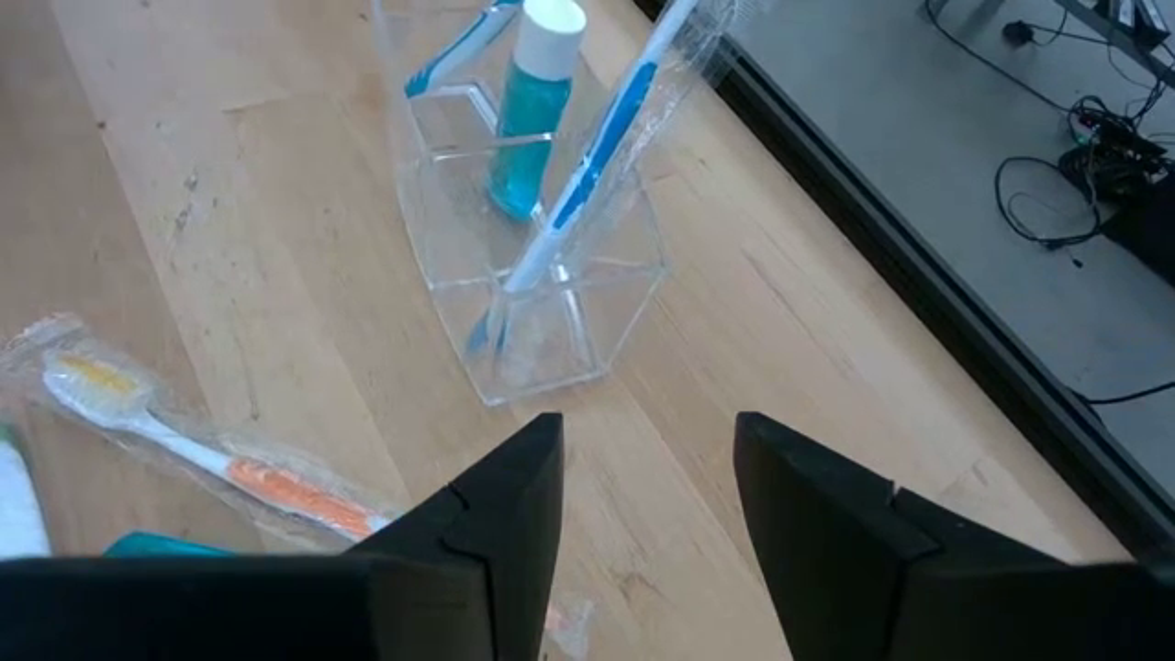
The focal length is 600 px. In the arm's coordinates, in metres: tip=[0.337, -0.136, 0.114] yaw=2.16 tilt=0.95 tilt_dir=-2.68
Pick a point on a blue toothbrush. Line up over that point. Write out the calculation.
Blue toothbrush: pixel (597, 158)
Where the gripper would land: (563, 567)
Offset right in the picture ~ -0.002 m
Offset up in the picture ~ 0.112 m
Picture right, in the arm's axes = (cos(yaw), sin(yaw)) = (cos(2.16), sin(2.16)) = (-0.556, 0.831)
Picture up, in the arm's axes = (-sin(yaw), cos(yaw)) = (-0.831, -0.556)
Move = offset right * picture right + offset up * picture up = -0.002 * (-0.556, 0.831) + 0.112 * (-0.831, -0.556) = (-0.092, -0.064) m
Goal = tip + move = (0.337, -0.136) + (-0.092, -0.064) = (0.245, -0.200) m
Distance to move = sqrt((-0.092)**2 + (-0.064)**2) = 0.112 m
Lined up already (within 0.02 m)? 0.112 >= 0.02, so no
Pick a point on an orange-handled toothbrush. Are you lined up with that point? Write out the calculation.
Orange-handled toothbrush: pixel (202, 441)
Where the gripper would land: (563, 567)
Offset right in the picture ~ -0.124 m
Offset up in the picture ~ 0.034 m
Picture right, in the arm's axes = (cos(yaw), sin(yaw)) = (cos(2.16), sin(2.16)) = (-0.556, 0.831)
Picture up, in the arm's axes = (-sin(yaw), cos(yaw)) = (-0.831, -0.556)
Move = offset right * picture right + offset up * picture up = -0.124 * (-0.556, 0.831) + 0.034 * (-0.831, -0.556) = (0.041, -0.122) m
Goal = tip + move = (0.337, -0.136) + (0.041, -0.122) = (0.378, -0.258) m
Distance to move = sqrt(0.041**2 + (-0.122)**2) = 0.129 m
Lined up (within 0.02 m)? 0.129 >= 0.02, so no
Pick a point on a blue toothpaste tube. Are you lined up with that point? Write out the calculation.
Blue toothpaste tube: pixel (533, 120)
Where the gripper would land: (563, 567)
Offset right in the picture ~ -0.025 m
Offset up in the picture ~ 0.146 m
Picture right, in the arm's axes = (cos(yaw), sin(yaw)) = (cos(2.16), sin(2.16)) = (-0.556, 0.831)
Picture up, in the arm's axes = (-sin(yaw), cos(yaw)) = (-0.831, -0.556)
Move = offset right * picture right + offset up * picture up = -0.025 * (-0.556, 0.831) + 0.146 * (-0.831, -0.556) = (-0.107, -0.102) m
Goal = tip + move = (0.337, -0.136) + (-0.107, -0.102) = (0.230, -0.238) m
Distance to move = sqrt((-0.107)**2 + (-0.102)**2) = 0.148 m
Lined up (within 0.02 m)? 0.148 >= 0.02, so no
